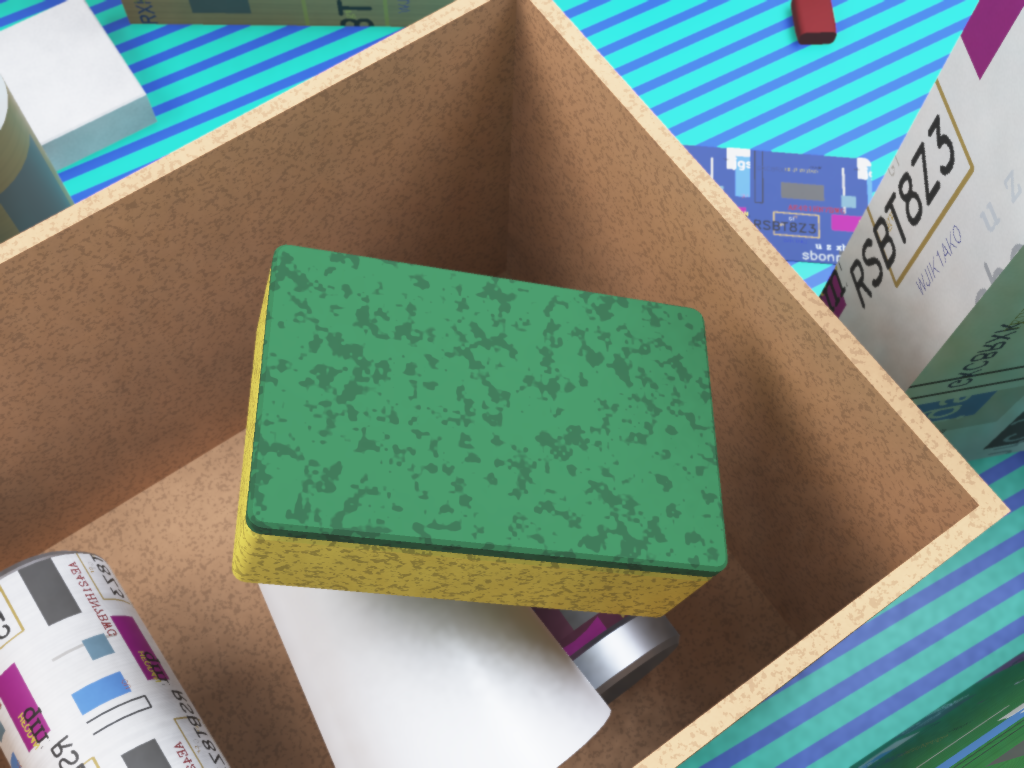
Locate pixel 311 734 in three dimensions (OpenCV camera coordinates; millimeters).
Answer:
(-70, 122, 425)

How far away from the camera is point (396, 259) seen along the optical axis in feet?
1.428

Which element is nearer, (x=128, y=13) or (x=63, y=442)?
(x=63, y=442)

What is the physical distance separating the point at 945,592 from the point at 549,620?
0.547ft

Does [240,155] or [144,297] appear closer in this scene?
[240,155]

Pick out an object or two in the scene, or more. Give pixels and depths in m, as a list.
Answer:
- sponge (476, 440): 0.286 m

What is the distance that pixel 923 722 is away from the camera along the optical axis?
411 mm

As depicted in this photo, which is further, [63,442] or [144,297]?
[63,442]

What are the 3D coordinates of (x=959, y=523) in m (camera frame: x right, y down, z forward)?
(0.105, 0.033, 0.286)

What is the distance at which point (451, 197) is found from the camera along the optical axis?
424 millimetres

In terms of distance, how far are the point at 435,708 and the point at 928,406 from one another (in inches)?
7.69

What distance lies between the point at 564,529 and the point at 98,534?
0.783 feet

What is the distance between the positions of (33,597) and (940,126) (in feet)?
0.975

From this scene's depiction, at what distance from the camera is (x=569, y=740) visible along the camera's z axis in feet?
1.054

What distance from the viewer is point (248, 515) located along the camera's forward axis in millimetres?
262

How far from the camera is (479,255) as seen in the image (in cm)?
47.4

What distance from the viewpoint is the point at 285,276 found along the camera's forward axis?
0.292m

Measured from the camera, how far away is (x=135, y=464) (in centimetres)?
43.9
